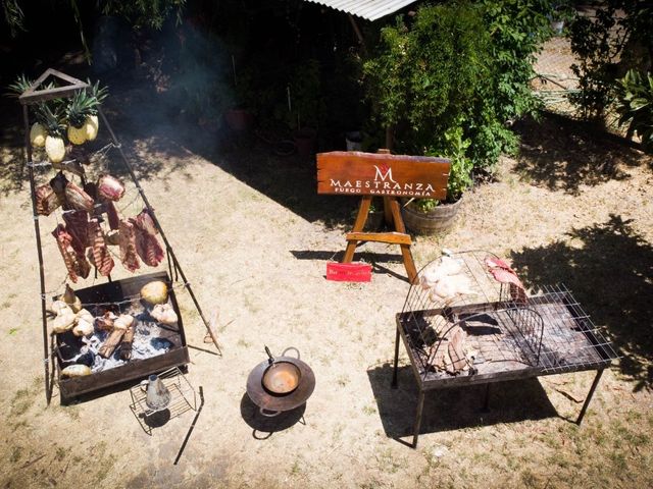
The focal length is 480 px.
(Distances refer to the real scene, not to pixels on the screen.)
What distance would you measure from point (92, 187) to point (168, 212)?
379 cm

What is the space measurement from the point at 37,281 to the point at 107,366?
9.64 ft

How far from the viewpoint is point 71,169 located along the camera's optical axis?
5199mm

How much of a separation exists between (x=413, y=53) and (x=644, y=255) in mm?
5447

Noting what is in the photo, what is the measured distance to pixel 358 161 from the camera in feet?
23.0

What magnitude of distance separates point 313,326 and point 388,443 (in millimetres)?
2067

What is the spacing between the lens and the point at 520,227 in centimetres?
910

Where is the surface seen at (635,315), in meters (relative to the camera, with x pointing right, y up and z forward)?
(4.68, -1.07, 7.32)

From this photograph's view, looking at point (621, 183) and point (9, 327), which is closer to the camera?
point (9, 327)

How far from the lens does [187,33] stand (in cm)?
1234

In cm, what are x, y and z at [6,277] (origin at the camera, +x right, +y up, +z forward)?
(-539, -56, 813)

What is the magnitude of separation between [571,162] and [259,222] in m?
7.09

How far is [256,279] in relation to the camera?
8.01m

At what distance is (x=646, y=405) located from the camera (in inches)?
241

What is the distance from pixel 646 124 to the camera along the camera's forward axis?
6141 millimetres

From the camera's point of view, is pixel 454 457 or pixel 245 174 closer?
pixel 454 457

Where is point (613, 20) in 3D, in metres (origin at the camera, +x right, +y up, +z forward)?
(6.14, 4.79, 10.32)

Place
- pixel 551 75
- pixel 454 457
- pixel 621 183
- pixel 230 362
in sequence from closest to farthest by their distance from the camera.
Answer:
1. pixel 454 457
2. pixel 230 362
3. pixel 621 183
4. pixel 551 75

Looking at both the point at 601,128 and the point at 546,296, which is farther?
the point at 601,128

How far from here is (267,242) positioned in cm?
881

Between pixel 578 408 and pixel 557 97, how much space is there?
9.57 metres

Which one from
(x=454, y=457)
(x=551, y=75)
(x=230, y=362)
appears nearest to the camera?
(x=454, y=457)

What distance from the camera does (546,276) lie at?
26.5 feet
